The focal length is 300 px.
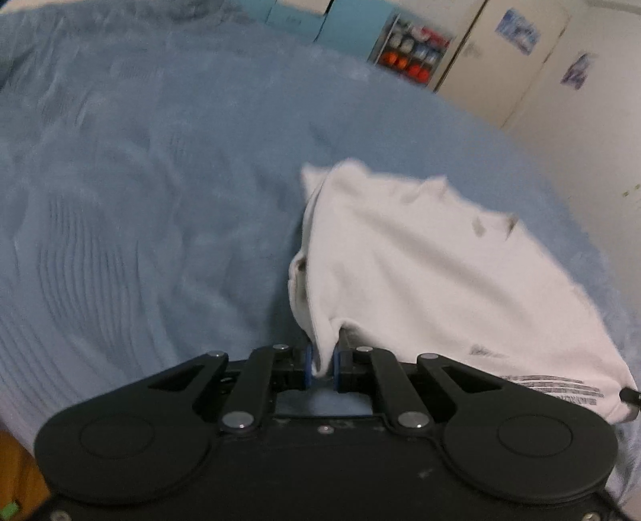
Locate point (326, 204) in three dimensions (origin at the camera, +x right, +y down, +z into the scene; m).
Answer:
(-0.001, -0.057, 0.282)

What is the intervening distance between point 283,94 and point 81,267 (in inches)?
19.54

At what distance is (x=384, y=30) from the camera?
180.6 cm

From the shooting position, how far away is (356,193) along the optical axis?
1.047 ft

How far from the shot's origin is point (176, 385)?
7.8 centimetres

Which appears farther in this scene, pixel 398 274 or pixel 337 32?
pixel 337 32

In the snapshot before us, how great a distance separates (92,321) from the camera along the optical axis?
0.137 metres

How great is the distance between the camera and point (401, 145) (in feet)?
1.720

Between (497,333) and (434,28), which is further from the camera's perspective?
(434,28)

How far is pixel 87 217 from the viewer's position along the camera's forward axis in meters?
0.176

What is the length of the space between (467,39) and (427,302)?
2700 mm

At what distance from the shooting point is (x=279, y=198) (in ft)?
0.985

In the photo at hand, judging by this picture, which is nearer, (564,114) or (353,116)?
(353,116)

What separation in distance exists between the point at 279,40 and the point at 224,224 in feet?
3.286

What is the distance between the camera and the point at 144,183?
0.779 feet

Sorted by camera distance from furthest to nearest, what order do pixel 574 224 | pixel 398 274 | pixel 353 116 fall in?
pixel 574 224 > pixel 353 116 > pixel 398 274

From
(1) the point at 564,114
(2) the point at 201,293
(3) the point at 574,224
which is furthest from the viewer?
(1) the point at 564,114

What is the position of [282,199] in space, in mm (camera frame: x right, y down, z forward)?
(-45, -66, 300)

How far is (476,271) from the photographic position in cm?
28.8

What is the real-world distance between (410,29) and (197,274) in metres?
2.562

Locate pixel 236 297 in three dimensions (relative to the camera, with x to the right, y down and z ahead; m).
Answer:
(-0.066, 0.025, 0.211)

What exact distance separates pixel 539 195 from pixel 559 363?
0.640 meters

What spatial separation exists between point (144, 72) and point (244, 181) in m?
0.403
